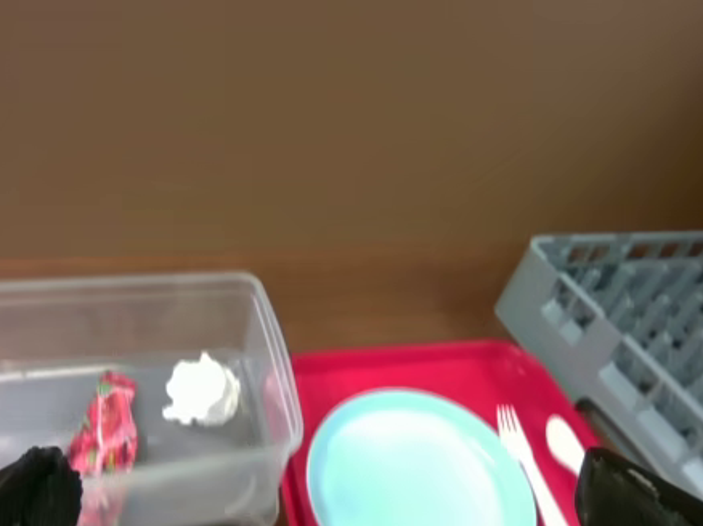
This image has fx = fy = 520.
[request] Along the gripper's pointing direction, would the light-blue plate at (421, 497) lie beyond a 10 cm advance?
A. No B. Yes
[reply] B
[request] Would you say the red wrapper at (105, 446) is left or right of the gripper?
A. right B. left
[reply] B
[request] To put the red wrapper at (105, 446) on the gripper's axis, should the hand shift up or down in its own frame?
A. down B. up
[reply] A
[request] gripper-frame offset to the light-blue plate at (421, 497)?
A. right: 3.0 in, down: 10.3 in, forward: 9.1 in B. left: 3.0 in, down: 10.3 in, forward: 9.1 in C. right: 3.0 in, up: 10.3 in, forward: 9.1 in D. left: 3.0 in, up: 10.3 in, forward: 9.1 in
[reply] A
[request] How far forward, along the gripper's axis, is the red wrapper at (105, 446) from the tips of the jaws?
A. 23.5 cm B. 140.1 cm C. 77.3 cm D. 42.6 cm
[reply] A
